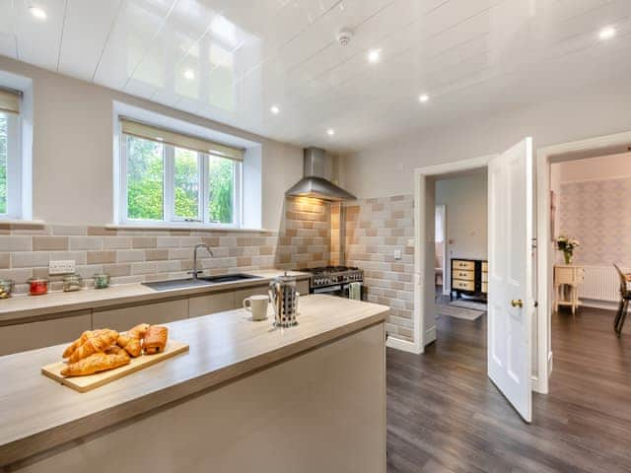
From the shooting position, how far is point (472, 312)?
5.04 meters

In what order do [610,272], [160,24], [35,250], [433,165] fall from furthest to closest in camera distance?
[610,272]
[433,165]
[35,250]
[160,24]

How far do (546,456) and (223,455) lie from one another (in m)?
1.96

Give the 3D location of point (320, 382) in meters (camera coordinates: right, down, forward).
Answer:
(0.02, 0.58, 1.19)

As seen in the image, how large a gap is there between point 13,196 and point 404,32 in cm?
273

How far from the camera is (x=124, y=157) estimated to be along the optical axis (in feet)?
8.52

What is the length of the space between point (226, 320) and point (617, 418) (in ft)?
9.16

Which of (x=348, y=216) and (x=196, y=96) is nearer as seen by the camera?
(x=196, y=96)

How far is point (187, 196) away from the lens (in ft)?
9.95

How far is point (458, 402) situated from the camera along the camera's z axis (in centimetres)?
234

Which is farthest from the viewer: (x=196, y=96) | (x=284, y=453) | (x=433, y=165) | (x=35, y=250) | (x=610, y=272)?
(x=610, y=272)

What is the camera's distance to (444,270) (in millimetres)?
6695

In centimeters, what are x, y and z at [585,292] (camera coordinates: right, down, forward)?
(490, 101, 547)

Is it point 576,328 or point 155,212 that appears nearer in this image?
point 155,212

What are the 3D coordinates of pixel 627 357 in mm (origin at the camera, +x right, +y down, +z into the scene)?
(3262, 1262, 3145)

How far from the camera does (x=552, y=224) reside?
207 inches

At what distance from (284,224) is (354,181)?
3.69ft

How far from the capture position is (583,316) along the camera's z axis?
480 cm

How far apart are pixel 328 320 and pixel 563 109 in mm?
2607

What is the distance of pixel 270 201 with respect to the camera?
348cm

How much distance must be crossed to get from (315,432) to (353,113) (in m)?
2.50

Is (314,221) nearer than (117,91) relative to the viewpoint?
No

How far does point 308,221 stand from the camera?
3.89 m
